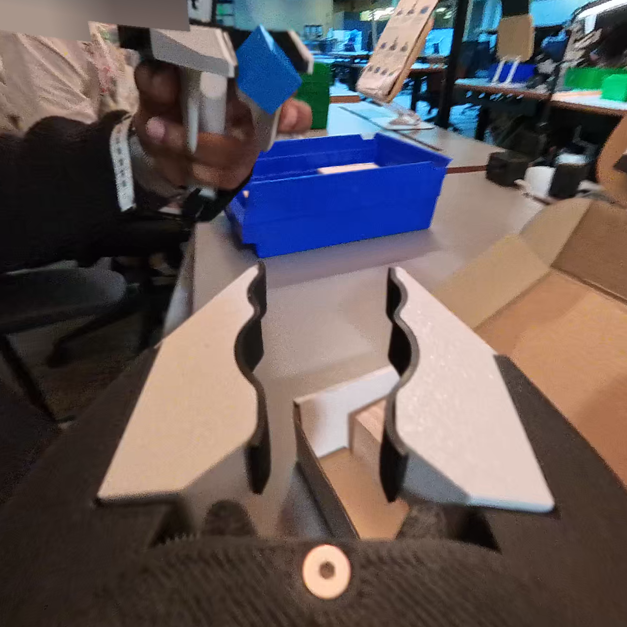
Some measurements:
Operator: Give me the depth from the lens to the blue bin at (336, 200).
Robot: Around 48.9 cm.
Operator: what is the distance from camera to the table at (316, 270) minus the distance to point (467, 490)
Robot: Around 41.8 cm.
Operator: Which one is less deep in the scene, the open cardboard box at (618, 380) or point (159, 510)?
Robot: Point (159, 510).
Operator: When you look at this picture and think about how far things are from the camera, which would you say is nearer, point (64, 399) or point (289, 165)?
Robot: Point (289, 165).
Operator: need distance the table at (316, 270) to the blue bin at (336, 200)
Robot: Around 9.5 cm.
